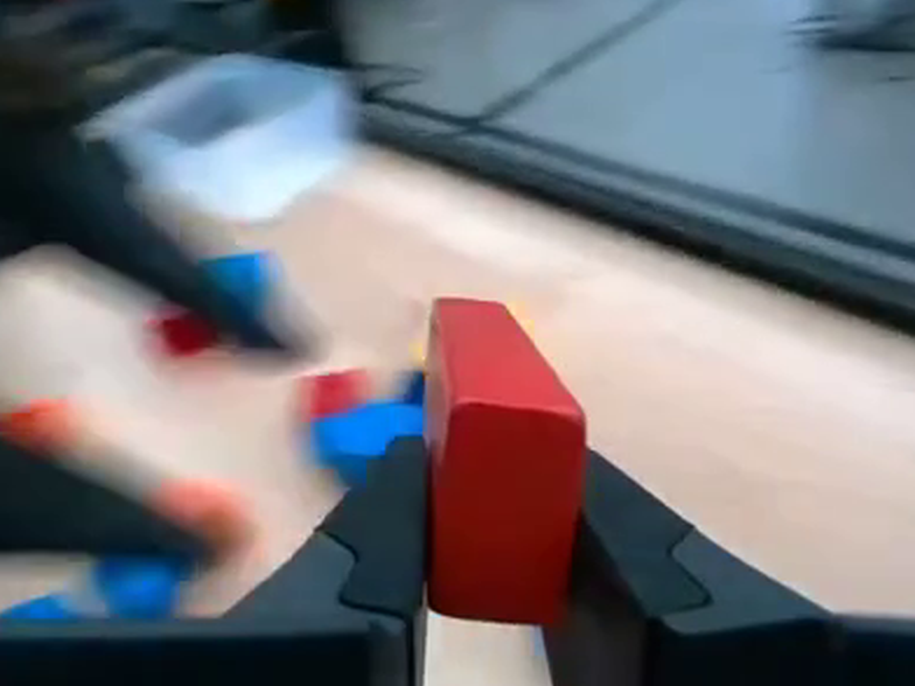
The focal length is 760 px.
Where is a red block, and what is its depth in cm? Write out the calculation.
Position in the image: (503, 521)
Endpoints: (430, 462), (584, 462)
Apparent size = 584 - 430 = 154 px
Actual size ~ 1.6 cm
Depth = focal length * actual size / apparent size = 760 * 1.6 / 154 = 7.9 cm
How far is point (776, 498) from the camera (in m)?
0.312
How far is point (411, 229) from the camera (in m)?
0.524
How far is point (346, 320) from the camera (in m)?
0.465
